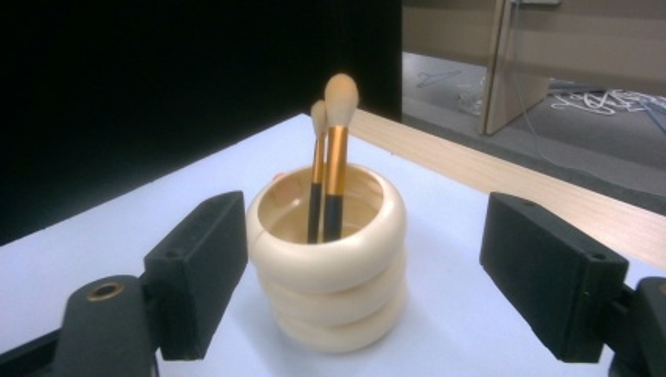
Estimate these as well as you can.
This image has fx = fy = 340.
Operator: Depth estimate for the holder at (333, 259), please.
[A] 0.070 meters
[B] 0.111 meters
[C] 0.174 meters
[D] 0.275 meters
Robot: [C]
Operator: What's the depth of pixel (49, 91) in this frame?
[A] 0.371 meters
[B] 0.228 meters
Robot: [A]
Operator: Tell me the distance between the camera and pixel (412, 120).
[A] 0.884 meters
[B] 0.414 meters
[C] 0.194 meters
[D] 1.891 meters
Robot: [D]
Operator: How far from the camera would you say pixel (338, 140) is?
[A] 0.111 meters
[B] 0.223 meters
Robot: [B]
Operator: Say the depth of pixel (234, 82).
[A] 0.077 meters
[B] 0.506 meters
[C] 0.145 meters
[D] 0.271 meters
Robot: [B]
